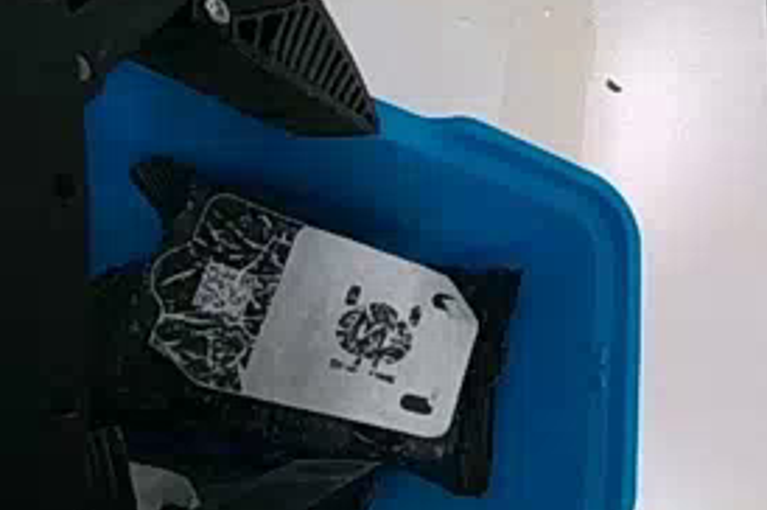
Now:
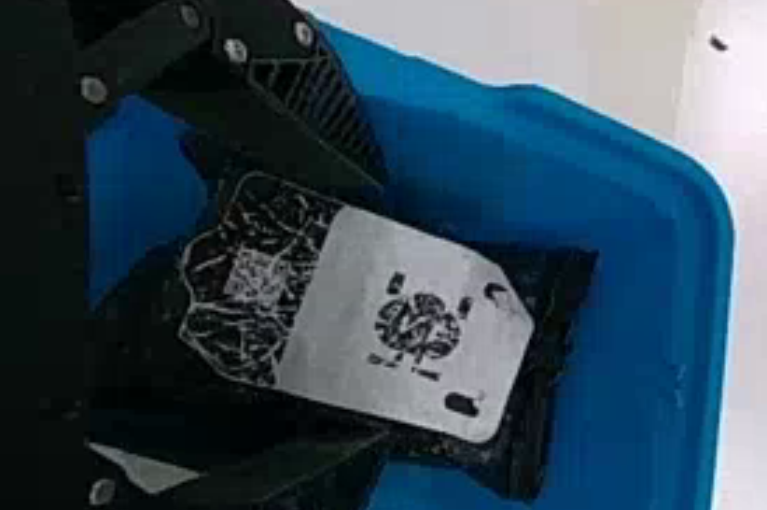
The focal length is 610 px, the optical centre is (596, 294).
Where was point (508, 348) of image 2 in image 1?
[455, 352]
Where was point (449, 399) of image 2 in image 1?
[404, 399]
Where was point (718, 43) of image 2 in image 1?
[613, 85]
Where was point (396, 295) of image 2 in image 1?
[353, 305]
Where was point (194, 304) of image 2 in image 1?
[163, 315]
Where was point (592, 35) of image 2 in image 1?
[504, 78]
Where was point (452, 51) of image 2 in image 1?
[379, 91]
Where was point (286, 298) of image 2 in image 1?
[253, 308]
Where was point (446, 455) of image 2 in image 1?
[403, 453]
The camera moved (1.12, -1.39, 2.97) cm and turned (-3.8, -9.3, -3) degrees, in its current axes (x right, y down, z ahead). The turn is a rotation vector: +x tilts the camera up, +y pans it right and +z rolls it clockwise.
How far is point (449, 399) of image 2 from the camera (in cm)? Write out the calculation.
In image 1: (404, 399)
Lens distortion: small
Without the rotation = (404, 399) rotated by (3.8, 9.3, 3) degrees = (506, 347)
Parallax in x = 506 - 449 = 57 px
Pixels from centre = 506 - 596 = -90 px
Depth = (focal length * move right - pixels from centre * move ahead) / parallax = (610 * 1.12 - (-90) * 2.97) / 57 = (683.2 - (-267.3)) / 57 = 950.5 / 57 = 16.7 cm
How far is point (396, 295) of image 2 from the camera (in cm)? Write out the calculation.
In image 1: (353, 305)
Lens distortion: small
Without the rotation = (353, 305) rotated by (3.8, 9.3, 3) degrees = (462, 255)
Parallax in x = 462 - 396 = 66 px
Pixels from centre = 462 - 596 = -134 px
Depth = (focal length * move right - pixels from centre * move ahead) / parallax = (610 * 1.12 - (-134) * 2.97) / 66 = (683.2 - (-397.98)) / 66 = 1081.18 / 66 = 16.4 cm
